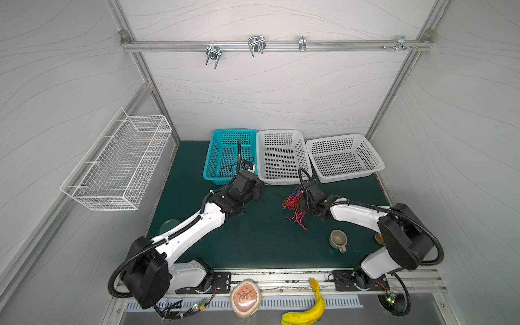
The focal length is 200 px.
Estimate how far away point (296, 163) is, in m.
1.125
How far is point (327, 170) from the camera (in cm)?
102.0
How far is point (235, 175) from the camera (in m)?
0.624
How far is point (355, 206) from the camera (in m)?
0.589
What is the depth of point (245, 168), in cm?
70.9
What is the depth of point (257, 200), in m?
0.740
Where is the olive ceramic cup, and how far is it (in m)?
(338, 239), 0.856 m
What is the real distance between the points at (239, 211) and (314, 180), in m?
0.378
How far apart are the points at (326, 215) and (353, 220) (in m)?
0.100
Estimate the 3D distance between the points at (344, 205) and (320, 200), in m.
0.112
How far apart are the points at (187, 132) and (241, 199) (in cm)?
77.8
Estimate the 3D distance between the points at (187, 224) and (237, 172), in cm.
20.8
